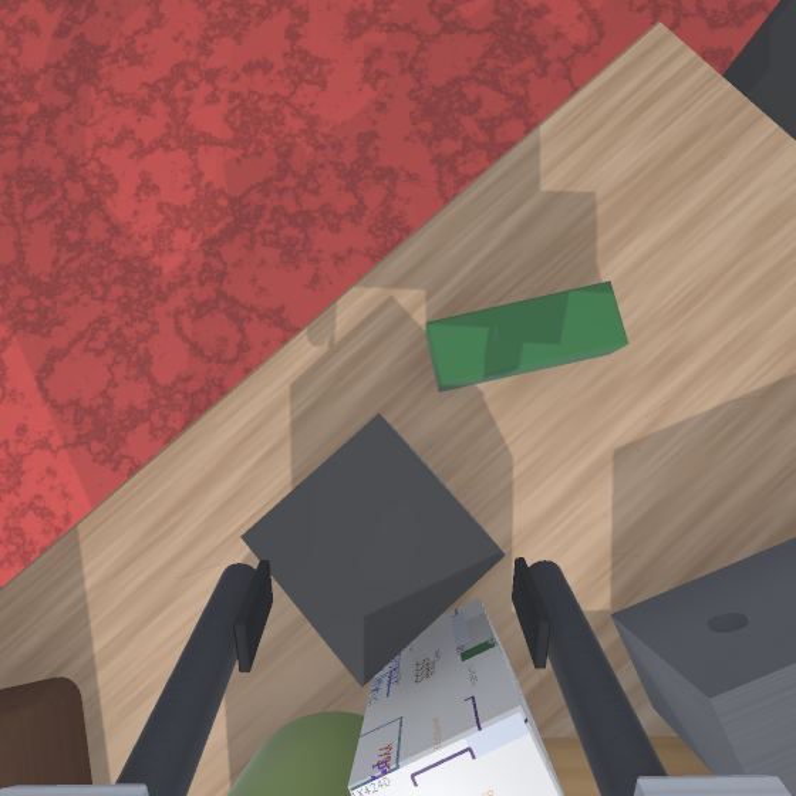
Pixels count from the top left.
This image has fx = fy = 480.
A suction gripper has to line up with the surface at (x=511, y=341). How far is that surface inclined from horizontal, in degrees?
0 degrees
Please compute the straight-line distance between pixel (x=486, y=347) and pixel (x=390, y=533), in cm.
8.2 cm
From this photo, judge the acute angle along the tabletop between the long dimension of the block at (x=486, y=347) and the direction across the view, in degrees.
12 degrees
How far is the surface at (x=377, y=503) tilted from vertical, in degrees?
90 degrees
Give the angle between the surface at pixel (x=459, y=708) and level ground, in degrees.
90 degrees
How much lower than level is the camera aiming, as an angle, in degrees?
82 degrees
